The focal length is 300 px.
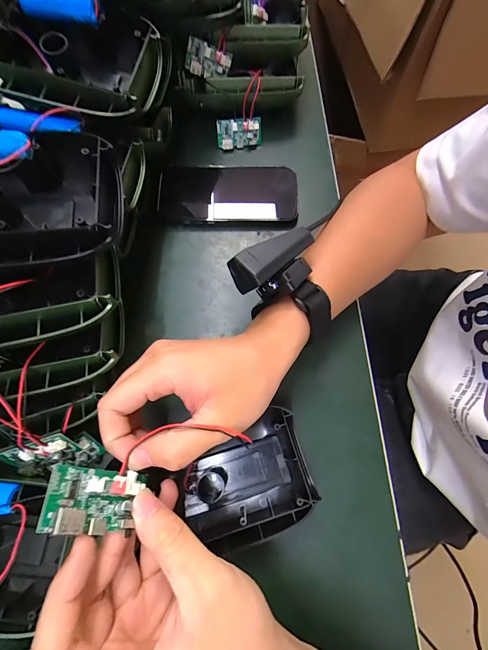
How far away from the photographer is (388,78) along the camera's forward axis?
486 millimetres

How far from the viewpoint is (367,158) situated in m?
0.654

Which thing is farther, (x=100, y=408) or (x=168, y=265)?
(x=168, y=265)

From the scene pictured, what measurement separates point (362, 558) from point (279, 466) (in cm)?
9.5

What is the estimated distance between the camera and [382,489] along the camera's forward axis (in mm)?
266

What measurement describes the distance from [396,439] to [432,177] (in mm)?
320

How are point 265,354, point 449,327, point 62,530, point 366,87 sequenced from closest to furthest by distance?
point 62,530 → point 265,354 → point 449,327 → point 366,87

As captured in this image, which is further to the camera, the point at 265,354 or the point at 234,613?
the point at 265,354

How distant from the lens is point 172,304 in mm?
324

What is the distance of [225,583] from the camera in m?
0.158

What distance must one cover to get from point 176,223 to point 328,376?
237 mm

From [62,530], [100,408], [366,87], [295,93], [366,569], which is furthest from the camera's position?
[366,87]

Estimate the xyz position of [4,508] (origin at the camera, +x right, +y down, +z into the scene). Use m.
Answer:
(-0.175, 0.134, 0.221)

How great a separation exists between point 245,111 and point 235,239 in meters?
0.168

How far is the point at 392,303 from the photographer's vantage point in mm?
476

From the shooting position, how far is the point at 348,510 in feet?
0.857

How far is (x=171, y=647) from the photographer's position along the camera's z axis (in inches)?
5.72

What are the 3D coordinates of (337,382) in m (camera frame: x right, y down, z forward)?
(0.091, 0.056, 0.295)

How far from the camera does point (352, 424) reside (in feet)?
0.932

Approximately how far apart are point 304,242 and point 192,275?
139mm

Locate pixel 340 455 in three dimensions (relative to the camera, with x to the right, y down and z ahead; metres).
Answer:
(0.088, 0.119, 0.276)

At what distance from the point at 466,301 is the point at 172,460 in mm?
322

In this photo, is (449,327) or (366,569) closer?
(366,569)
